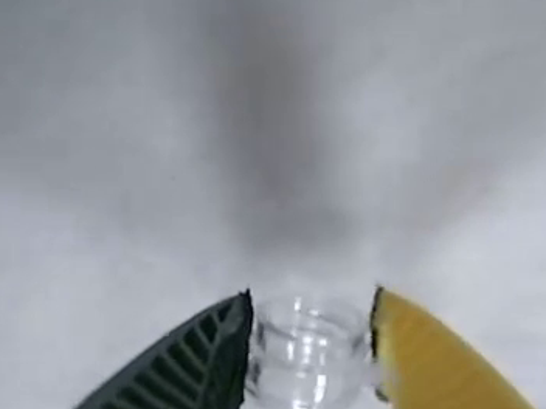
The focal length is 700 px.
Q1. depth of the point at [58, 257]
Give it in centimetres. Digits only.
A1. 16.1

Q2. What depth would a depth sensor at the camera report for the point at [521, 166] in centimetres? Digits only.
A2. 14.5

Q3. Could you tell me how far apart the point at [186, 33] and the point at [196, 6] really are in centimetres? Digits only.
A3. 0.6

Q4. Say whether the point at [186, 33] sits closer to the lens than the point at [132, 301] does. Write 1 for yes and 0 for no.
A4. 1

Q5. The point at [132, 301] and the point at [58, 257]: distance in centimetres? Digits only.
A5. 2.0

Q6. So how far is the point at [531, 72] from the point at [521, 166] in centimetres? Digits only.
A6. 2.1

Q7. From the camera, how far is the point at [196, 6] in centimetres? Digits only.
A7. 13.4

Q8. What's the depth of the point at [278, 53] in this frame in centimetres? Digits only.
A8. 13.6

